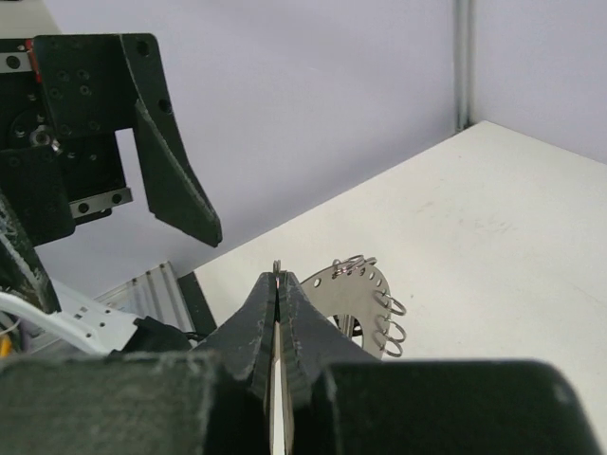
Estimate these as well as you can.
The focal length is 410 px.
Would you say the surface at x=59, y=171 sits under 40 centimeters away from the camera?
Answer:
Yes.
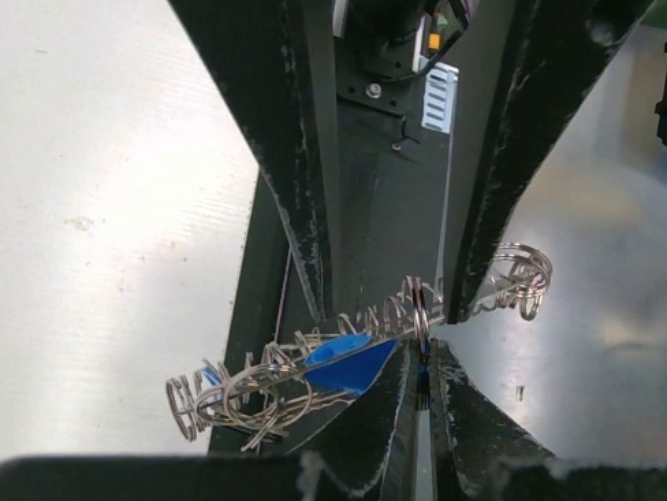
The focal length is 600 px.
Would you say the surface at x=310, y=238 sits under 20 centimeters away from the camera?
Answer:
Yes.
